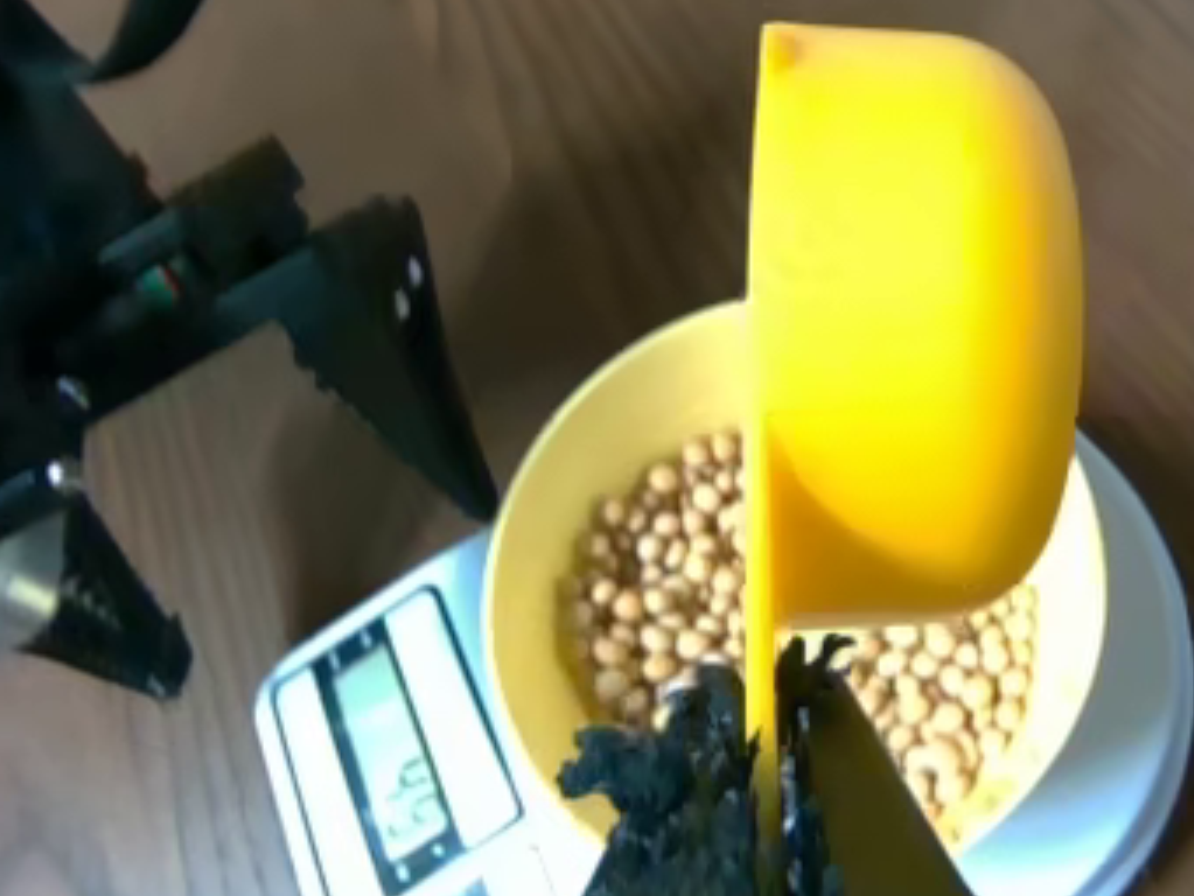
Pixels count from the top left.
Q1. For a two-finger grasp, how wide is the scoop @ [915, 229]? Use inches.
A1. about 1.1 inches

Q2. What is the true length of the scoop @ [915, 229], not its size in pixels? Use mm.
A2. about 51 millimetres

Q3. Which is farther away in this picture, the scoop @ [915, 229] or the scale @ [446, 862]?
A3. the scale

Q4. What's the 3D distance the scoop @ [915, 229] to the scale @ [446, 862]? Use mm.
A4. about 229 millimetres

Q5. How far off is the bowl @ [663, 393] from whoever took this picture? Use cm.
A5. about 24.8 centimetres

